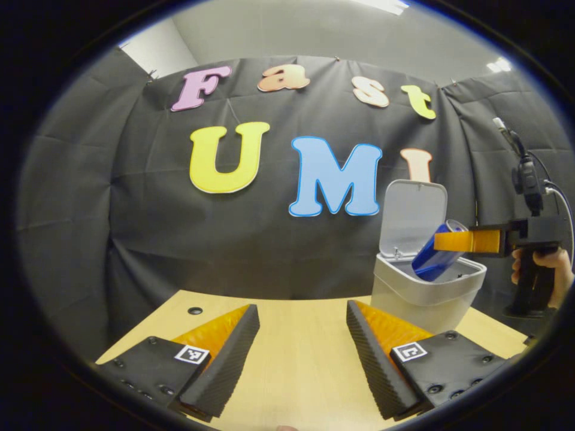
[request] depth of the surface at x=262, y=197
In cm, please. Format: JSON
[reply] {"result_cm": 55.6}
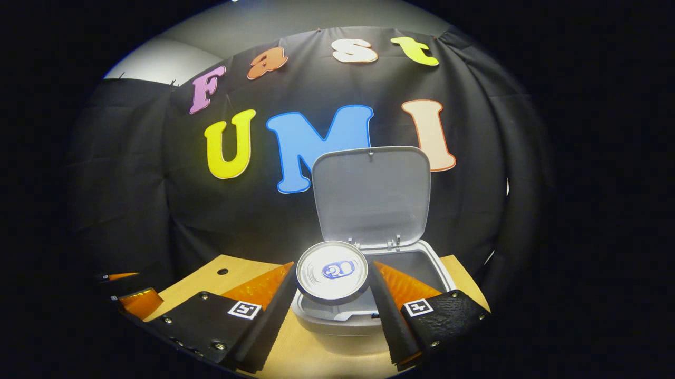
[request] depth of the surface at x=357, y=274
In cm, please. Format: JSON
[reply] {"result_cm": 12.0}
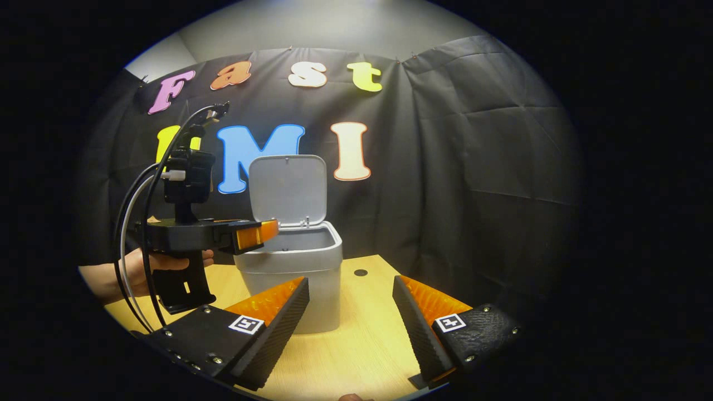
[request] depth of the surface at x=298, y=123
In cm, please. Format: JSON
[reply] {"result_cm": 63.6}
